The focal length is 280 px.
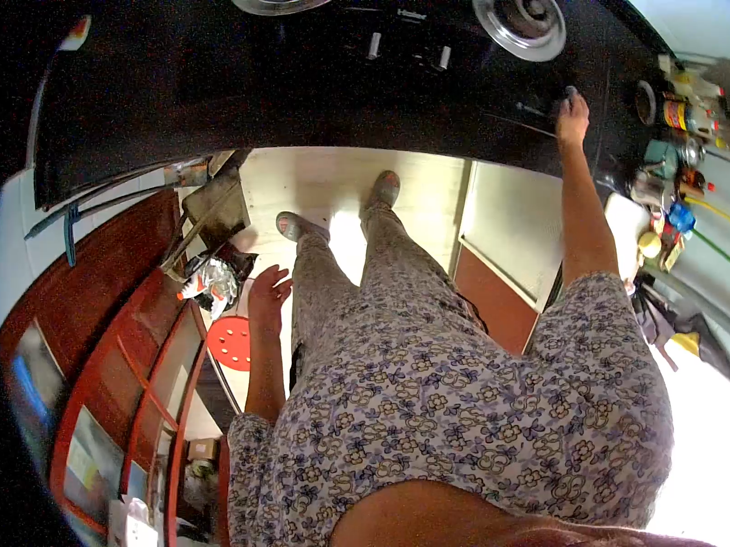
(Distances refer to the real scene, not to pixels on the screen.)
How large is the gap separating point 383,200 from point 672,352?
130.8 centimetres

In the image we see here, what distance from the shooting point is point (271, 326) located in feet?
1.419

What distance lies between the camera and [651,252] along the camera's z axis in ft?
1.682

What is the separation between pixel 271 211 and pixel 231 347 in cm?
62.6

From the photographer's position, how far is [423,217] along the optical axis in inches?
54.82

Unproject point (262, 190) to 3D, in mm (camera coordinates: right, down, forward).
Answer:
(-459, -354, 1129)

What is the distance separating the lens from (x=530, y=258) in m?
0.896

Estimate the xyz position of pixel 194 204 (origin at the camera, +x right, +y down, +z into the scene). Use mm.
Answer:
(-772, -297, 1048)

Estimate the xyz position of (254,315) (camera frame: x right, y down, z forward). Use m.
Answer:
(-0.180, 0.065, 0.422)

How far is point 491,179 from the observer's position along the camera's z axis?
102.5 cm

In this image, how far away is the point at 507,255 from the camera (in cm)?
97.4

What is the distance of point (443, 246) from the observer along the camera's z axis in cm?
144.4

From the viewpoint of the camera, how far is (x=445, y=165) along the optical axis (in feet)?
4.229

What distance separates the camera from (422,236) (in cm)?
145.5
